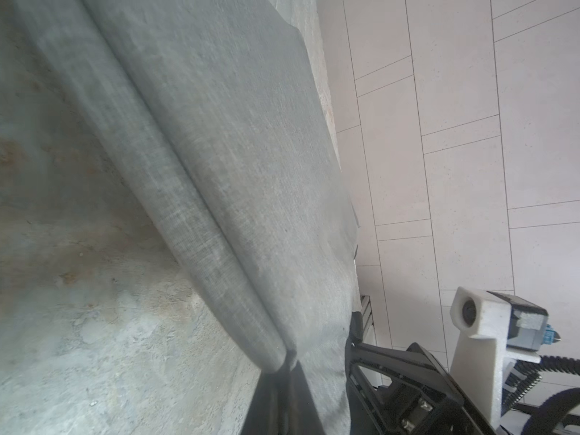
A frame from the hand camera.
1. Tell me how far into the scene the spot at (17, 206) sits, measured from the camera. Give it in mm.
114 mm
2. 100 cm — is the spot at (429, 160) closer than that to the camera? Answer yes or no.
yes
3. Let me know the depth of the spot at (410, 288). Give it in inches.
24.1 in
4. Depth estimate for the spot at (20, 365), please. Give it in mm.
108 mm
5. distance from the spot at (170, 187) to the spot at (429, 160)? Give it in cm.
60.0 cm
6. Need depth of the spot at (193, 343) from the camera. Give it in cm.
18.5 cm
